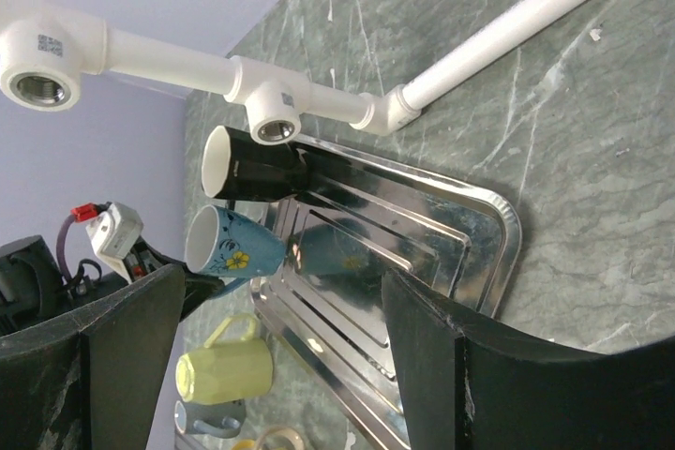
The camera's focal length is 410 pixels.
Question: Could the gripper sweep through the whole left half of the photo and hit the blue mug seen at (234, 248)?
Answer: Yes.

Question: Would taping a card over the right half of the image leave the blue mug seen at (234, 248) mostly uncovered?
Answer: Yes.

